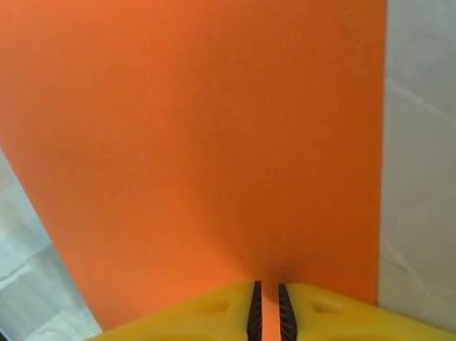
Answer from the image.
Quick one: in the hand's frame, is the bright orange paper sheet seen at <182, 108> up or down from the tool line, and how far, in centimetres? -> 4.1 cm up
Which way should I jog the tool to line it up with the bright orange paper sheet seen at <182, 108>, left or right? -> left
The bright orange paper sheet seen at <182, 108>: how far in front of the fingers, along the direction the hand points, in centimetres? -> 0.6 cm
